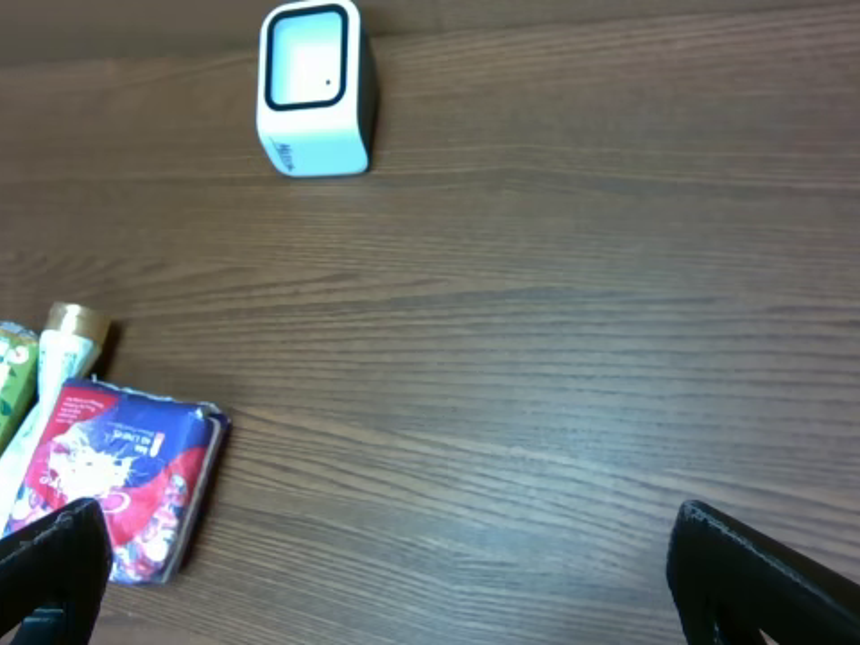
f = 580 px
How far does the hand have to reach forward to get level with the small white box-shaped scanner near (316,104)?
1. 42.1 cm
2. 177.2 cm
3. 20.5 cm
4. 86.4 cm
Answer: 1
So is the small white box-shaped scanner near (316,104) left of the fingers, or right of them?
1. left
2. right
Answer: 1
